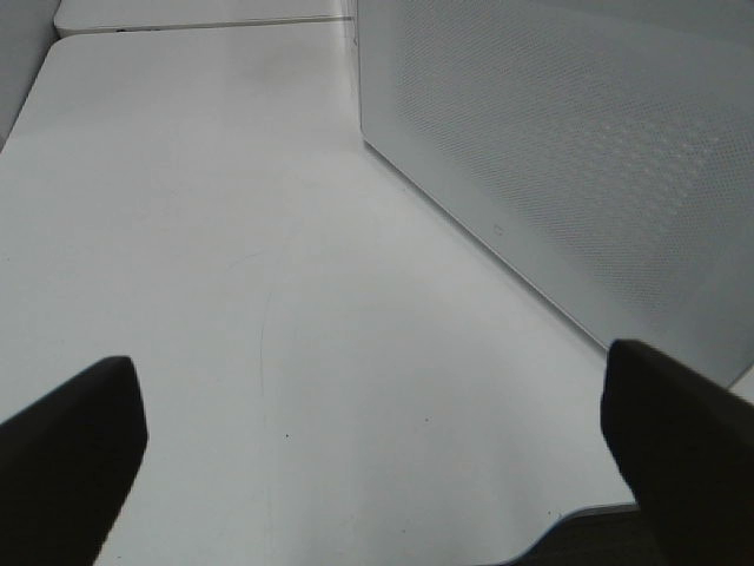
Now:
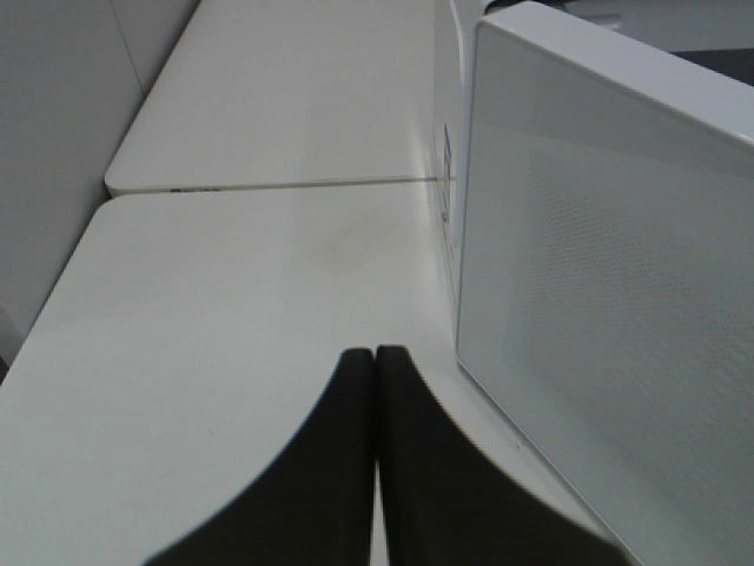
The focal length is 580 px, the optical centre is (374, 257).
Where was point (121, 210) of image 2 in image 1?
[73, 46]
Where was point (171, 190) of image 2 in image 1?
[116, 30]
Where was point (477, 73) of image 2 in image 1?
out of view
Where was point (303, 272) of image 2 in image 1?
[239, 89]
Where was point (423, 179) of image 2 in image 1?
[340, 19]
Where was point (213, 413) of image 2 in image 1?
[174, 183]
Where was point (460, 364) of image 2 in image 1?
[365, 146]
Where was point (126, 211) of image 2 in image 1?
[78, 47]
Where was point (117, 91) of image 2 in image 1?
out of view
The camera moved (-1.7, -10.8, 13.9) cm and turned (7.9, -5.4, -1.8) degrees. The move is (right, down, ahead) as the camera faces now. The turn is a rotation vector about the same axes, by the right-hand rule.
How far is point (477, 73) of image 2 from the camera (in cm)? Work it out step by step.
Match in image 1: out of view, so can't triangulate
Depth by eye ~ 27.5 cm
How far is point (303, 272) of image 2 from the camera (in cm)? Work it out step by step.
Match in image 1: (239, 89)
Lens distortion: small
With the camera's turn undone = (239, 89) rotated by (-7.9, 5.4, 1.8) degrees = (303, 172)
Parallax in y = 172 - 272 = -100 px
Pixels from centre = 172 - 257 = -85 px
Depth = (focal length * move down - pixels from centre * move ahead) / parallax = (580 * (-10.8) - (-85) * 13.9) / (-100) = (-6264 - (-1181.5)) / (-100) = -5082.5 / (-100) = 50.8 cm
